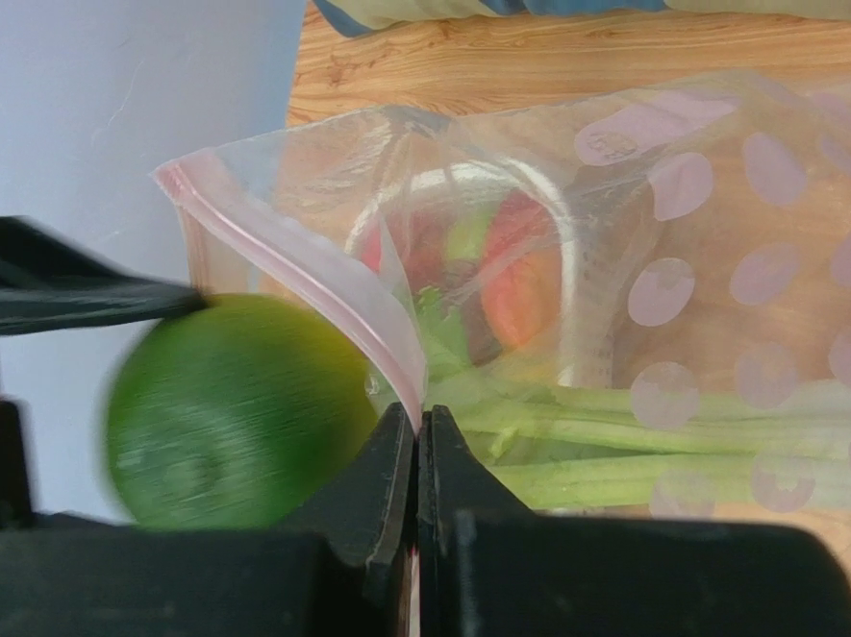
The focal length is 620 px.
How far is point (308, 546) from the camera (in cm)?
3.5
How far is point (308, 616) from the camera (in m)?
0.033
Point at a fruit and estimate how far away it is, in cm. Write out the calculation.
Location: (241, 416)
Edges: (107, 415), (371, 406)
Size in the image = √((371 - 107)² + (415 - 406)²) = 264 px
Real size ≈ 6.7 cm
Depth = focal length · real size / size in the image = 620 · 6.7 / 264 = 15.7 cm
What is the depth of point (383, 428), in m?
0.124
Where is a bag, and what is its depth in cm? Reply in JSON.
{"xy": [677, 272], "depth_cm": 28.4}
